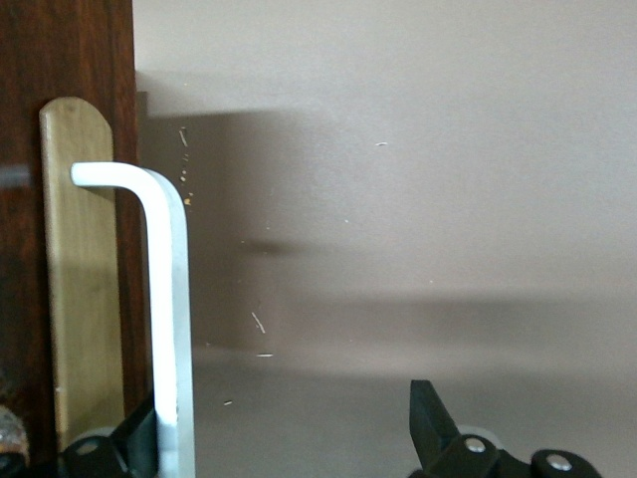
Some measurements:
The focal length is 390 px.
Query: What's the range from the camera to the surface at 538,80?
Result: 237 millimetres
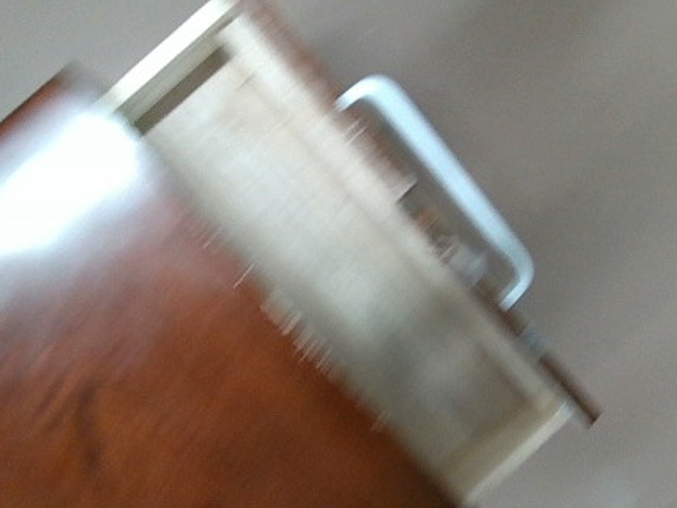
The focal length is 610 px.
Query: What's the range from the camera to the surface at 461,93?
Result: 523 millimetres
